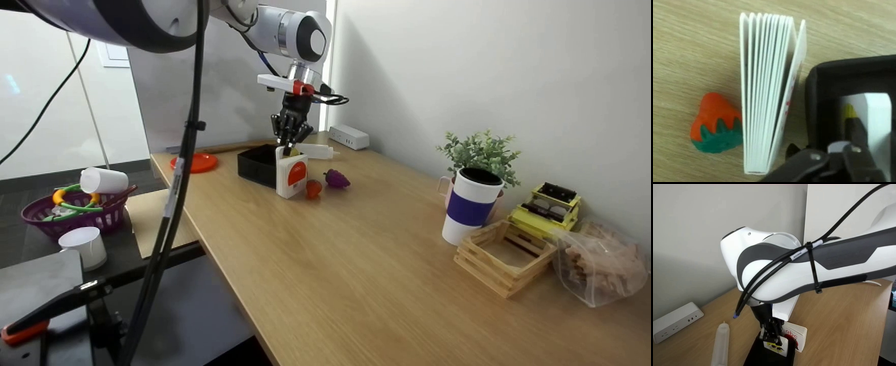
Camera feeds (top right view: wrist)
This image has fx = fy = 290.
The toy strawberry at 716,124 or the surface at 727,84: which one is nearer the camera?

toy strawberry at 716,124

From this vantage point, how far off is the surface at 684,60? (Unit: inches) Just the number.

11

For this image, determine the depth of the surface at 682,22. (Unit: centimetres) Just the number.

27

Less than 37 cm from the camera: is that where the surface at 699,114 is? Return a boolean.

True

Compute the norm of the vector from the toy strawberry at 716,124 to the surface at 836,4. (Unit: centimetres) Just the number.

15

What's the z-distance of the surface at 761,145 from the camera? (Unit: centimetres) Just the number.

16

